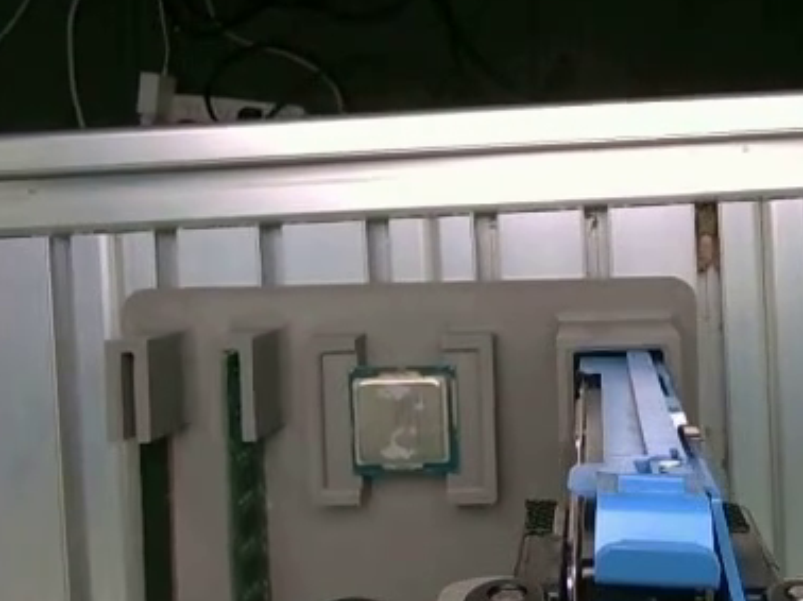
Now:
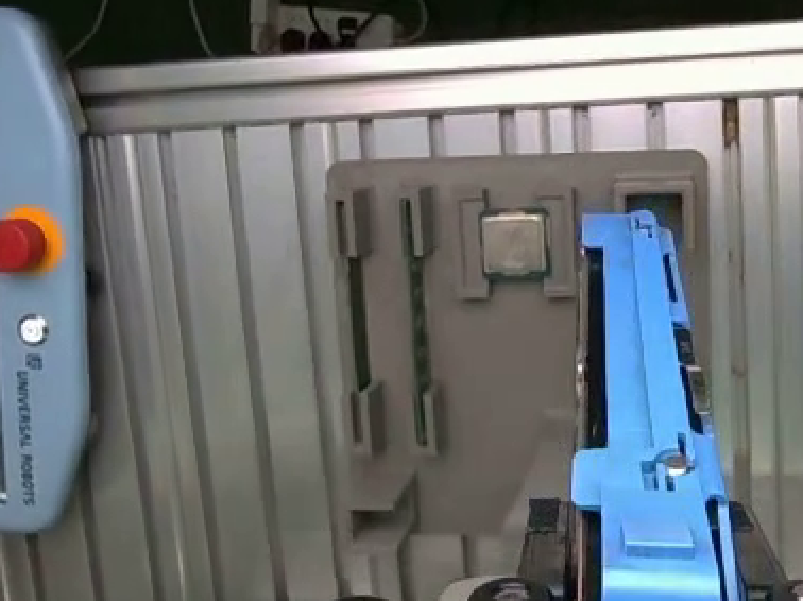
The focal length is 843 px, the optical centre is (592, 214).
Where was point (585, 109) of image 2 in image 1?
[493, 217]
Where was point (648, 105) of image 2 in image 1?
[586, 211]
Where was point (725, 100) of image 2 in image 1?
[698, 205]
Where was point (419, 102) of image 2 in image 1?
[247, 206]
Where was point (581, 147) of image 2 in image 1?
[487, 274]
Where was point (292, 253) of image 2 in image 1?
[45, 432]
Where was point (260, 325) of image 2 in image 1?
out of view
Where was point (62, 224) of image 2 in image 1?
out of view
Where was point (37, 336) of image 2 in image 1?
out of view
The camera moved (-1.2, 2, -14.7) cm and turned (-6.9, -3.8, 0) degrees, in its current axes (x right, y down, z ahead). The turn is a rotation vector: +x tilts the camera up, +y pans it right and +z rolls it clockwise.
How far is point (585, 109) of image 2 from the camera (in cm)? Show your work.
Same point in image 1: (493, 217)
Lens distortion: small
Without the rotation = (493, 217) rotated by (6.9, 3.8, 0) degrees = (549, 115)
Parallax in x = 549 − 585 = -36 px
Pixels from centre = 549 − 592 = -43 px
Depth = (focal length × move right − pixels from centre × move ahead) / parallax = (843 × (-1.2) − (-43) × (-14.7)) / (-36) = (-1011.6 − 632.1) / (-36) = -1643.7 / (-36) = 45.7 cm
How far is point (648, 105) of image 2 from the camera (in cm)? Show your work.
Same point in image 1: (586, 211)
Lens distortion: small
Without the rotation = (586, 211) rotated by (6.9, 3.8, 0) degrees = (642, 109)
Parallax in x = 642 − 648 = -6 px, too small to triangulate
Estimated depth ≈ 45.0 cm
